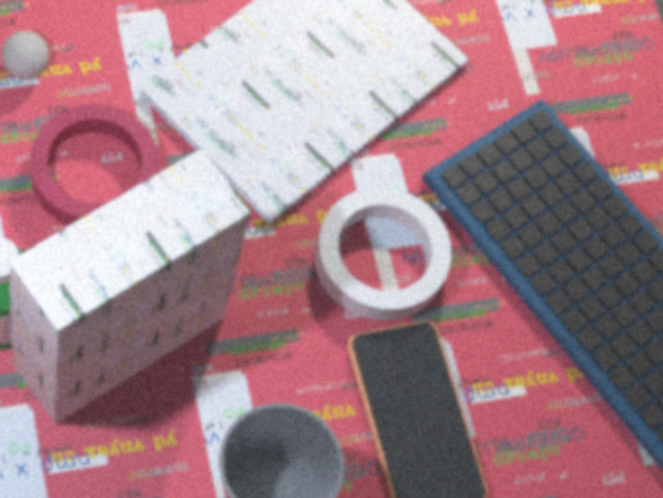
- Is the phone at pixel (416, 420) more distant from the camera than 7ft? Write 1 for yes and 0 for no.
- 0
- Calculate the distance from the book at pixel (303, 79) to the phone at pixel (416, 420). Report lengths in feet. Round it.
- 1ft
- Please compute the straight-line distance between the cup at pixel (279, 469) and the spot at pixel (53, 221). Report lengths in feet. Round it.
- 1ft
